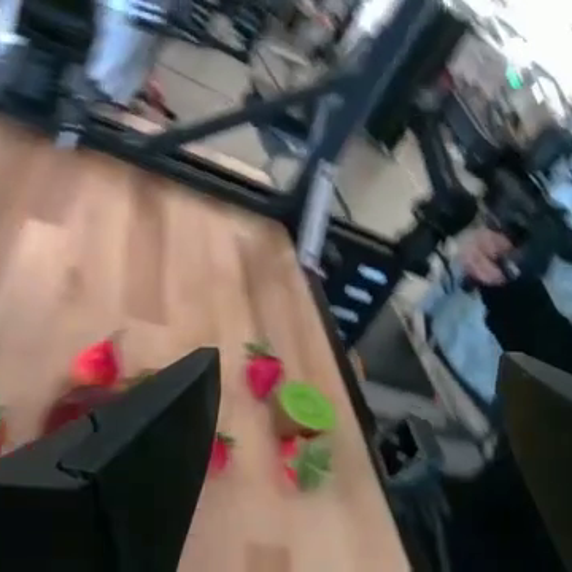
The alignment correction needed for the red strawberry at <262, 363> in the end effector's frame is 5.2cm to the left and 15.6cm down.
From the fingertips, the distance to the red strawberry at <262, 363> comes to 34.4cm.
